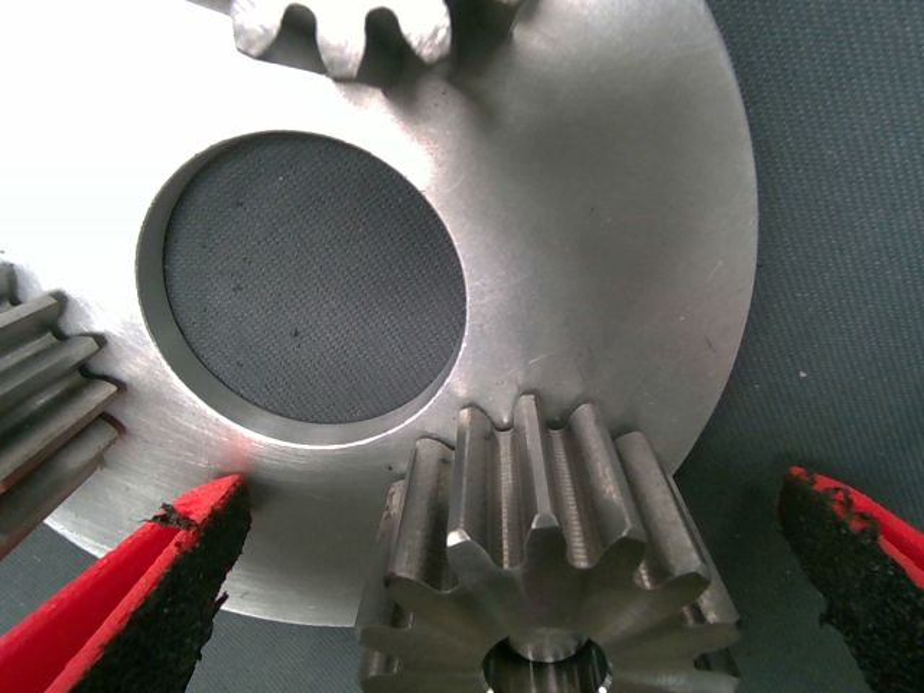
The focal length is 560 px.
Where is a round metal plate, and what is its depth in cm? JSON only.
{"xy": [579, 158], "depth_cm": 7.7}
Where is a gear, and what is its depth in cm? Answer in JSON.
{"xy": [546, 566], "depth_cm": 6.7}
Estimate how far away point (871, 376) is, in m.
0.099
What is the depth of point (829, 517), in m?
0.083
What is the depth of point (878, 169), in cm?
8.5
